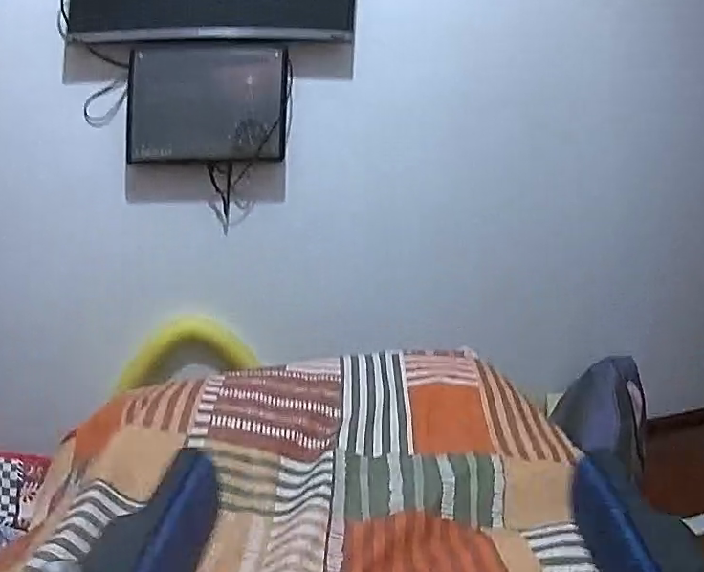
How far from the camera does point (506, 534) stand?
0.596 meters

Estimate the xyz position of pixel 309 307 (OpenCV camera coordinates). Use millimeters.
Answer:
(-115, 58, 1591)

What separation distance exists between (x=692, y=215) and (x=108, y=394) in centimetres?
196.9

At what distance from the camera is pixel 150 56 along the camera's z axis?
129.2cm

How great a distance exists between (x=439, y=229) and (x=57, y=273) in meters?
1.049

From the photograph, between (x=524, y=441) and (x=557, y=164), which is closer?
(x=524, y=441)

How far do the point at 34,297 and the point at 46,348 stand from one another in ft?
0.475

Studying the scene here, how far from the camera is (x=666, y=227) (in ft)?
5.891

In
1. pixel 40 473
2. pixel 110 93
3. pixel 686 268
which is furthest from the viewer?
pixel 686 268

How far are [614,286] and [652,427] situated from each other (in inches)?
24.87

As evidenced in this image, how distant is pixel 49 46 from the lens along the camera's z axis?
1.291 metres

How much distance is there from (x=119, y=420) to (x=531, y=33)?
148.2 centimetres

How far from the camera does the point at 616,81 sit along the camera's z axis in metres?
1.638

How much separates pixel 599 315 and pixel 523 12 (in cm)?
98.7

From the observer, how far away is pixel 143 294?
148.7 cm

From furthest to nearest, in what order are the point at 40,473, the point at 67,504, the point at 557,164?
the point at 557,164 > the point at 40,473 > the point at 67,504

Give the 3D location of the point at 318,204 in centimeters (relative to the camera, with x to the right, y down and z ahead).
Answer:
(-9.0, -21.5, 153.5)

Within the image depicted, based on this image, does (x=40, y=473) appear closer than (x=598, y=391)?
Yes

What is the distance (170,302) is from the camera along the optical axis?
1.507m

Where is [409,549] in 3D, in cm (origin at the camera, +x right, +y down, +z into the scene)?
(5.8, 27.8, 57.5)

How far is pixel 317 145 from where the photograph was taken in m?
1.502

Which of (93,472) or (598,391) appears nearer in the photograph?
(93,472)

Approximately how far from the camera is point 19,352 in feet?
4.707
